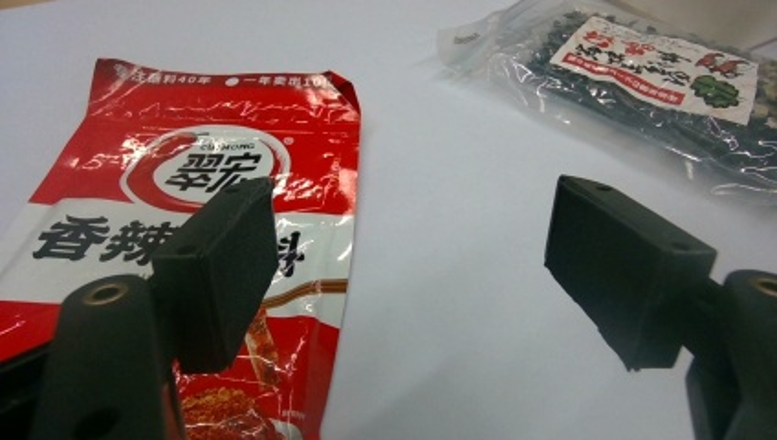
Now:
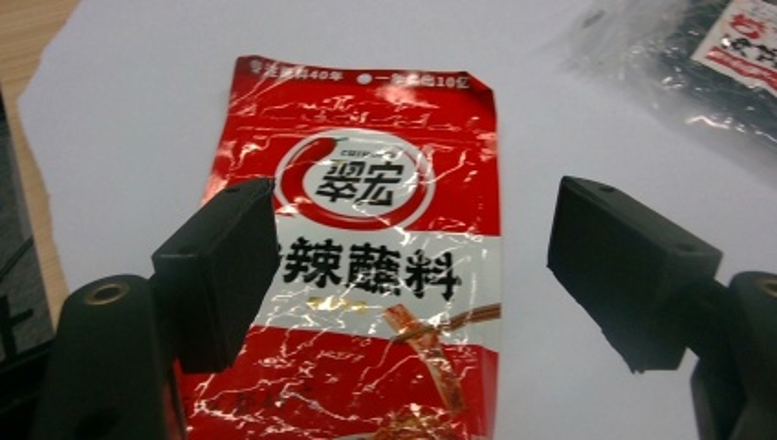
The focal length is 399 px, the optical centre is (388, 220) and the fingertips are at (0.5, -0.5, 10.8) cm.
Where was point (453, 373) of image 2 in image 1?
[272, 344]
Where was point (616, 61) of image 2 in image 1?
[484, 68]
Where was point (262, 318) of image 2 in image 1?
[60, 296]
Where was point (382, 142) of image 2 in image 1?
[242, 136]
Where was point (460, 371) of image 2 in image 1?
[282, 342]
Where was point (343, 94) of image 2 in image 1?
[209, 95]
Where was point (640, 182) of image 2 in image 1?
[508, 167]
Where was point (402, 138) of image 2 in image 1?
[263, 132]
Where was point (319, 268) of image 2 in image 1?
[146, 248]
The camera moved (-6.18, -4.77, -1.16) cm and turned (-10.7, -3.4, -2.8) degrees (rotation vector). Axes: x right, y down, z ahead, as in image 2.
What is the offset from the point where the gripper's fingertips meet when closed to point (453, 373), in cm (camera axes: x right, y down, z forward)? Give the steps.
Match in image 1: (272, 344)
Lens distortion: small
Without the rotation = (272, 344) rotated by (10.7, 3.4, 2.8) degrees = (297, 260)
Shift in x = 297 - 453 = -156 px
Pixels from centre = 297 - 388 = -91 px
Depth = (focal length * move right - pixels from centre * move ahead) / shift = (399 * (-6.18) - (-91) * (-1.16)) / (-156) = (-2465.82 - 105.56) / (-156) = -2571.38 / (-156) = 16.5 cm
Right of the camera = (x - centre x) * depth / focal length = (453 - 388) * 16.5 / 399 = 2.7 cm
Down from the camera = (y - centre y) * depth / focal length = (373 - 220) * 16.5 / 399 = 6.3 cm
From the fingertips = (right, down, depth) - fingertips = (2.7, 6.3, 16.5) - (0.5, -0.5, 10.8) = (2.2, 6.8, 5.7) cm
Between the fingers? no
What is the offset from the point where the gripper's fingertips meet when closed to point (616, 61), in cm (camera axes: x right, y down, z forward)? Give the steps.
Match in image 1: (484, 68)
Lens distortion: small
Without the rotation = (484, 68) rotated by (10.7, 3.4, 2.8) degrees = (530, -23)
Shift in x = 530 - 616 = -86 px
Pixels from centre = 530 - 388 = 142 px
Depth = (focal length * move right - pixels from centre * move ahead) / shift = (399 * (-6.18) - 142 * (-1.16)) / (-86) = (-2465.82 - (-164.72)) / (-86) = -2301.1 / (-86) = 26.8 cm
Right of the camera: about 15.5 cm
Down from the camera: about -10.8 cm
From the fingertips = (right, down, depth) - fingertips = (15.5, -10.8, 26.8) - (0.5, -0.5, 10.8) = (15.0, -10.3, 16.0) cm
Between the fingers? no
